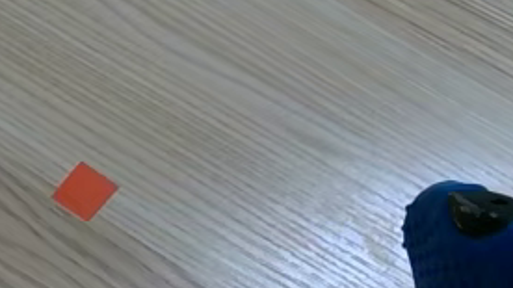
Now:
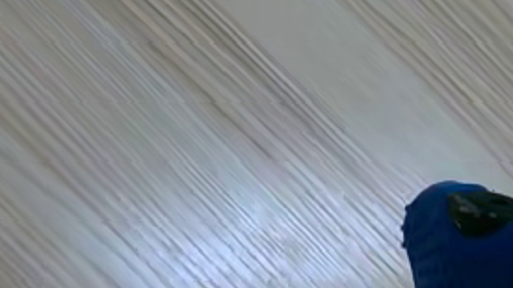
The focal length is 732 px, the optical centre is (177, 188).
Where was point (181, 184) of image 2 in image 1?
[339, 57]
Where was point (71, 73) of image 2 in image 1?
out of view
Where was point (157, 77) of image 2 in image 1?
out of view
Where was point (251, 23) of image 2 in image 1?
out of view
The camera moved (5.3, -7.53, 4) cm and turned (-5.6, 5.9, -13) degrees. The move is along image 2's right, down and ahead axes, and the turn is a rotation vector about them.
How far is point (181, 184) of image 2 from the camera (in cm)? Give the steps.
Match in image 1: (339, 57)
Lens distortion: small
Without the rotation = (339, 57) rotated by (5.6, -5.9, 13) degrees = (298, 17)
Parallax in y = 17 - 184 = -167 px
Pixels from centre = 17 - 188 = -171 px
Depth = (focal length × move down - pixels from centre × move ahead) / parallax = (732 × (-7.53) - (-171) × 4) / (-167) = (-5511.96 - (-684)) / (-167) = -4827.96 / (-167) = 28.9 cm
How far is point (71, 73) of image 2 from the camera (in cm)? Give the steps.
Match in image 1: out of view, so can't triangulate
Estimated depth ≈ 28.9 cm
